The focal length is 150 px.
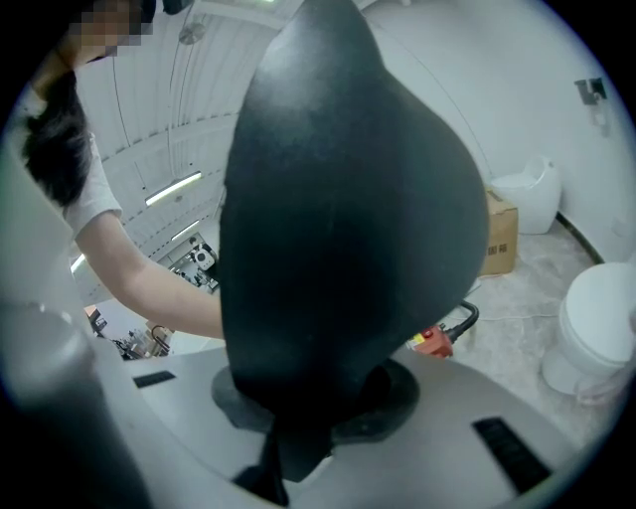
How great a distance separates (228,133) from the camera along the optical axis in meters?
2.138

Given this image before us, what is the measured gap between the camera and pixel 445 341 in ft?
1.188

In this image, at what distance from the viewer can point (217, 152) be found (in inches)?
95.40

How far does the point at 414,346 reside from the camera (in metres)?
0.374

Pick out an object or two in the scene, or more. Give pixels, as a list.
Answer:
- nozzle (348, 230)

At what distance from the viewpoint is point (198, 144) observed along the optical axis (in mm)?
1843

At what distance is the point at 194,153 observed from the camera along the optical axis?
6.423 ft

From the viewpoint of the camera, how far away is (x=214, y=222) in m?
5.192

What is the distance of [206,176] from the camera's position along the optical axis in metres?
2.861
